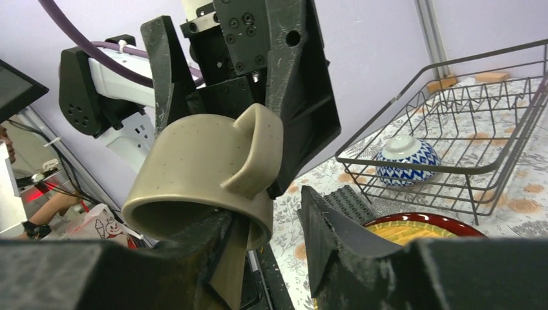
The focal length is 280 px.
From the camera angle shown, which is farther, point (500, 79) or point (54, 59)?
point (500, 79)

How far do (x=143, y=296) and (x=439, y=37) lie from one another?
98.5 cm

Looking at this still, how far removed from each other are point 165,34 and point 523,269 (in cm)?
19.5

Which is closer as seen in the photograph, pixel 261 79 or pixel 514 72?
pixel 261 79

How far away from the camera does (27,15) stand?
22.96 inches

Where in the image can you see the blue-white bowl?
(408, 158)

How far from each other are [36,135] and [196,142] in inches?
28.71

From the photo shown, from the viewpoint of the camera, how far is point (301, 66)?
0.17m

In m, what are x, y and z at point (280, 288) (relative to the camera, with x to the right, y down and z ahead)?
(0.006, 0.215, 0.460)

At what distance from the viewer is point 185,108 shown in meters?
0.18

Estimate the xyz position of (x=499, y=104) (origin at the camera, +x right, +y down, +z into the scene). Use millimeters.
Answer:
(491, -118, 609)

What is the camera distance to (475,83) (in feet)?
2.43

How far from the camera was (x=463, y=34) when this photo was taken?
0.73m

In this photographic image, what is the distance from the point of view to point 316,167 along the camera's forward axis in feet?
2.47

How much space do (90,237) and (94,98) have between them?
438 millimetres

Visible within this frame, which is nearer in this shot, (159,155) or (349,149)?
(159,155)

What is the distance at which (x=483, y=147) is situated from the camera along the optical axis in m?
0.52

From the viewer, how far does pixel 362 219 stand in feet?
1.61
